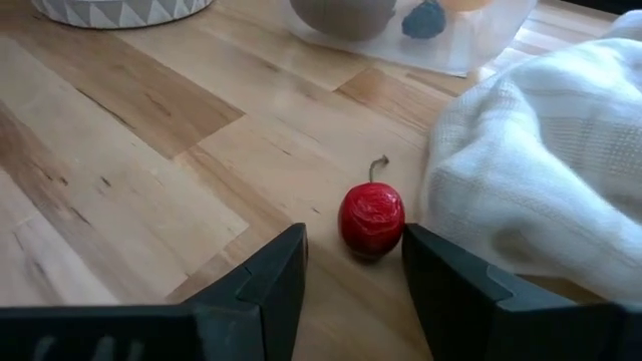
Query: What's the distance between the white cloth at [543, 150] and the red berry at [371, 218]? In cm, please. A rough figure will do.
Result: 5 cm
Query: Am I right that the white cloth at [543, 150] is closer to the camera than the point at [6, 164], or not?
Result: yep
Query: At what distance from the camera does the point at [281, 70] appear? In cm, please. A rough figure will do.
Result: 19 cm
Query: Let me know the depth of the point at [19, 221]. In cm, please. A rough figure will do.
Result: 11 cm
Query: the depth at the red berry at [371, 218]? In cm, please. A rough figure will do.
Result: 10 cm
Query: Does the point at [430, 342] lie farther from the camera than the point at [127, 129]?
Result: nope
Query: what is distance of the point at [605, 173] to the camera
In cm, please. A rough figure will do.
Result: 10 cm
